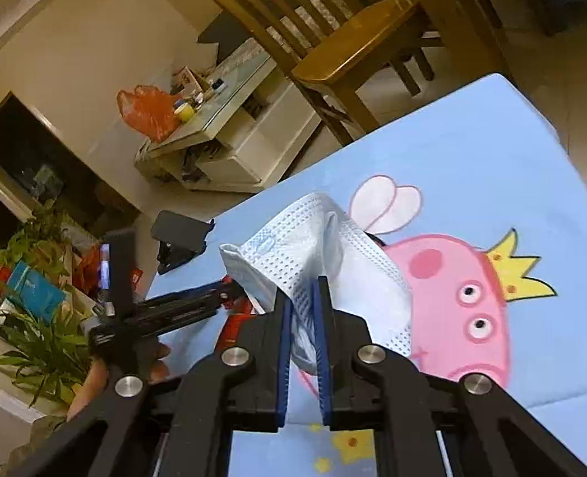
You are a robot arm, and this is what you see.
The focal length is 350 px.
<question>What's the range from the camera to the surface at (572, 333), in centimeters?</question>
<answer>approximately 14 cm</answer>
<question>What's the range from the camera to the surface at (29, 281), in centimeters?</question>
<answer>approximately 80 cm</answer>
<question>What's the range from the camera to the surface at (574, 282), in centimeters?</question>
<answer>approximately 16 cm</answer>
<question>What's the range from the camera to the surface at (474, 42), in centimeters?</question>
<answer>approximately 63 cm</answer>
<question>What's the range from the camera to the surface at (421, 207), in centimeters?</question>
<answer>approximately 29 cm</answer>
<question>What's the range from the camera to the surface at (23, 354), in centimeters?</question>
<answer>approximately 63 cm</answer>
